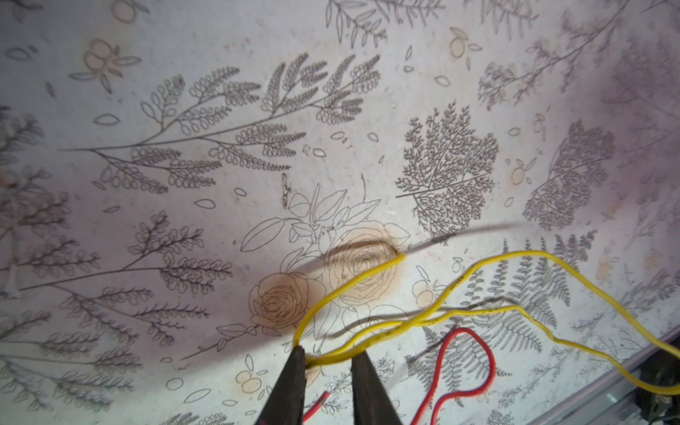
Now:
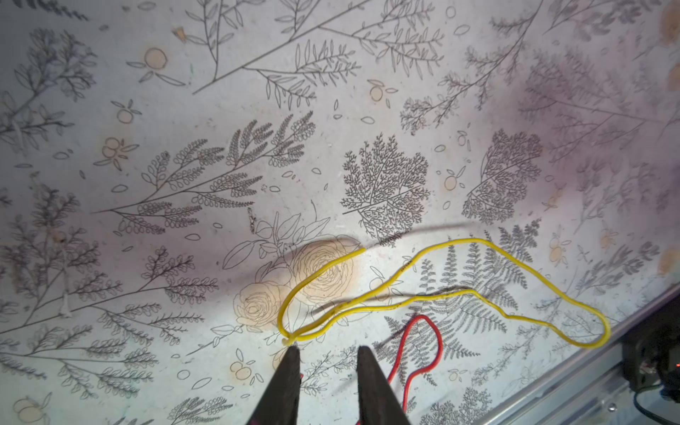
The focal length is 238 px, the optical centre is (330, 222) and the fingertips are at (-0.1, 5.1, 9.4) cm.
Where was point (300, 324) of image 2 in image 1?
[327, 329]
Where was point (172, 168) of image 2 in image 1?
[186, 101]
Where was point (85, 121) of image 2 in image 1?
[61, 6]
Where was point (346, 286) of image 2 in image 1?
[386, 287]
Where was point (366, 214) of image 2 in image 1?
[422, 201]
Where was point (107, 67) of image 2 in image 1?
out of view
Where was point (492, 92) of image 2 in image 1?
[579, 73]
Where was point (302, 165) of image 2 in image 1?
[357, 127]
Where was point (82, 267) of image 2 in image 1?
[41, 228]
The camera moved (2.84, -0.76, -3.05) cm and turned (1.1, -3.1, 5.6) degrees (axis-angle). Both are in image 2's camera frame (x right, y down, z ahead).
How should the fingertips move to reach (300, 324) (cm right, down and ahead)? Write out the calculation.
Same point in image 1: (327, 329)
Lens distortion: small
With the camera's turn undone = (327, 329) rotated by (-1.1, 3.1, -5.6) degrees = (351, 334)
Disparity in x = 351 - 300 = 51 px
Pixels from centre = 351 - 330 = 21 px
Depth = (focal length × move right - pixels from centre × move ahead) / disparity = (238 × 2.84 - 21 × (-3.05)) / 51 = (675.92 - (-64.05)) / 51 = 739.97 / 51 = 14.5 cm
Right of the camera ≈ -1.8 cm
Down from the camera ≈ 5.8 cm
From the fingertips = (right, down, depth) - fingertips = (-1.8, 5.8, 14.5) - (-0.1, 5.1, 9.4) = (-1.7, 0.7, 5.1) cm
Between the fingers? no
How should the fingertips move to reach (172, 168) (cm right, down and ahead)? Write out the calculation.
Same point in image 1: (186, 101)
Lens distortion: small
With the camera's turn undone = (186, 101) rotated by (-1.1, 3.1, -5.6) degrees = (194, 124)
Disparity in y = 124 - 168 = -44 px
Pixels from centre = 124 - 222 = -98 px
Depth = (focal length × move down - pixels from centre × move ahead) / disparity = (238 × (-0.76) - (-98) × (-3.05)) / (-44) = (-180.88 - 298.9) / (-44) = -479.78 / (-44) = 10.9 cm
Right of the camera = (x - centre x) × depth / focal length = (172 - 330) × 10.9 / 238 = -7.2 cm
Down from the camera = (y - centre y) × depth / focal length = (168 - 222) × 10.9 / 238 = -2.5 cm
From the fingertips = (right, down, depth) - fingertips = (-7.2, -2.5, 10.9) - (-0.1, 5.1, 9.4) = (-7.1, -7.6, 1.5) cm
Between the fingers? no
